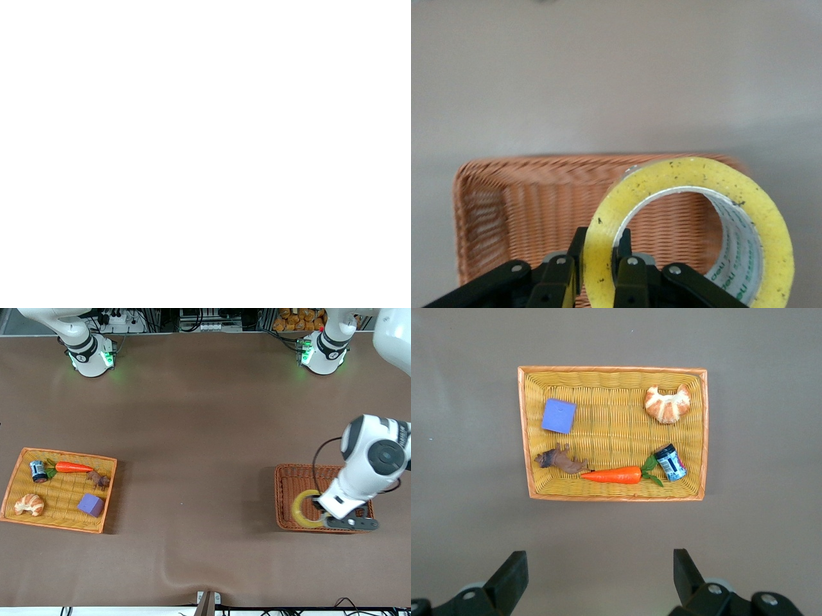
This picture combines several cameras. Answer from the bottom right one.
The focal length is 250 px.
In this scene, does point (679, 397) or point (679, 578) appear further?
point (679, 397)

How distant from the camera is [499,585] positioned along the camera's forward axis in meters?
0.114

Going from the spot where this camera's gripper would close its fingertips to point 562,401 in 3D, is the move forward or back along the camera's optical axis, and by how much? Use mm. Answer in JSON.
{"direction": "forward", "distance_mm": 360}

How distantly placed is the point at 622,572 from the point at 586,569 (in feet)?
0.306

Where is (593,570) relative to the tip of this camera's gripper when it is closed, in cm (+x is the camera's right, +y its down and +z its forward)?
(-5.2, 22.0, 47.7)

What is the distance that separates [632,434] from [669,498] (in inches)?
6.81

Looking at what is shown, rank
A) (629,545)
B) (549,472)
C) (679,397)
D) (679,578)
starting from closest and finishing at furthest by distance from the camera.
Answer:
(679,578) < (679,397) < (549,472) < (629,545)

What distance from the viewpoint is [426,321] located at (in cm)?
55.6

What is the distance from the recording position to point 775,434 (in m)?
0.595

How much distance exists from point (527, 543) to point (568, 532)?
0.351ft

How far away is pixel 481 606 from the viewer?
9.4 centimetres

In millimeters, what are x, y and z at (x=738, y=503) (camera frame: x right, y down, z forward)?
(302, 100, 621)

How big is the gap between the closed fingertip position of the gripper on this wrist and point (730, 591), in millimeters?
84

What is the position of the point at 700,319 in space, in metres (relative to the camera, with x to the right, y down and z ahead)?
(0.188, -0.324, 0.557)

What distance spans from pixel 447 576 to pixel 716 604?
76.9 cm

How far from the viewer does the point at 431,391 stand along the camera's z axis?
1.901 ft

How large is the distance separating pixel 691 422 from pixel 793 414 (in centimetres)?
25.6

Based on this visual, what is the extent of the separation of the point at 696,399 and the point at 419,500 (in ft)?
2.334

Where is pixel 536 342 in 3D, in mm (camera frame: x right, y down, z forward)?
(-187, -275, 564)

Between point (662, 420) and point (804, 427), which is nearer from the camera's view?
point (662, 420)

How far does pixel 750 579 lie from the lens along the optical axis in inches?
25.59

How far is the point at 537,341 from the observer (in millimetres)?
564

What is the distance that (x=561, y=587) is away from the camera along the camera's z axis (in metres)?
0.647

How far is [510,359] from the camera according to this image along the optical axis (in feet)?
1.869

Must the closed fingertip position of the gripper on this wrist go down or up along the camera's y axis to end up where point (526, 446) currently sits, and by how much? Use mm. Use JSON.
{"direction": "up", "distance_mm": 95}

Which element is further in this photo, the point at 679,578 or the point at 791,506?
the point at 791,506

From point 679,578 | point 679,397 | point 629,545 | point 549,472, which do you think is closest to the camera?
point 679,578
